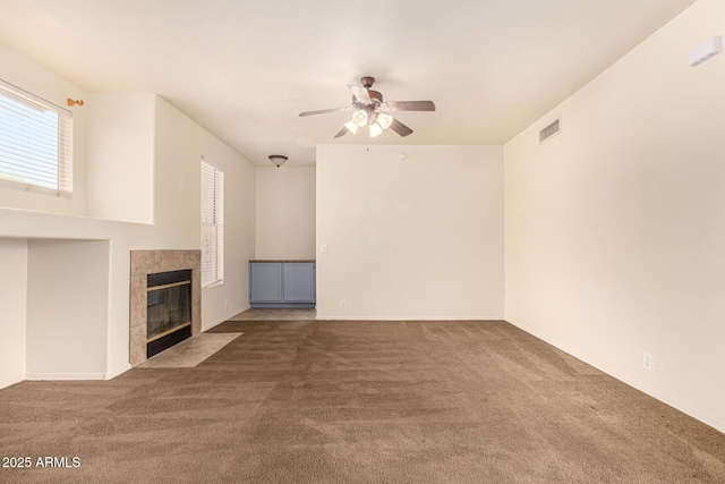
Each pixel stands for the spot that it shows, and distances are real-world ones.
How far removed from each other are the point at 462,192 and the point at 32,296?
5.42 meters

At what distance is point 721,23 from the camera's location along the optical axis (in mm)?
2152

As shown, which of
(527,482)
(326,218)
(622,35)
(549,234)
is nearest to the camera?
(527,482)

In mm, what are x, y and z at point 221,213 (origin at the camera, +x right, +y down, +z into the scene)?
(-2283, -458, 5453)

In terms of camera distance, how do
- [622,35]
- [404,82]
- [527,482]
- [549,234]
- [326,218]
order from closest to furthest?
[527,482] → [622,35] → [404,82] → [549,234] → [326,218]

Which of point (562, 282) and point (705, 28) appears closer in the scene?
point (705, 28)

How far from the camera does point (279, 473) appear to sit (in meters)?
1.74

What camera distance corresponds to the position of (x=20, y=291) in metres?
2.97

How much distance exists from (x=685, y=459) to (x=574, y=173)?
8.83 ft

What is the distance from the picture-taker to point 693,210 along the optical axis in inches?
91.4

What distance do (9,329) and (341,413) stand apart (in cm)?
296

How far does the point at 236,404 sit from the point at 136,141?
295 centimetres

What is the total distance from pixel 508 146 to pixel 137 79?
16.5ft

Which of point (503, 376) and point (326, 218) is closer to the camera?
point (503, 376)

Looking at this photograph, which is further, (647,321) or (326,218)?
(326,218)

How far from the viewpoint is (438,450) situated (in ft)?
6.36

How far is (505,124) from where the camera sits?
181 inches

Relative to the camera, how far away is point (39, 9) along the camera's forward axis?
233cm

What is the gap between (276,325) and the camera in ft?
16.9

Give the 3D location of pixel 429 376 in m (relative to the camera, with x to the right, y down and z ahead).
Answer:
(0.62, 1.23, 3.07)

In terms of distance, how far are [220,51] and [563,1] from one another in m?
2.61

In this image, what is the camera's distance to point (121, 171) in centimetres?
362

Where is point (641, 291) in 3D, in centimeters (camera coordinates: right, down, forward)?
(229, 41, 276)
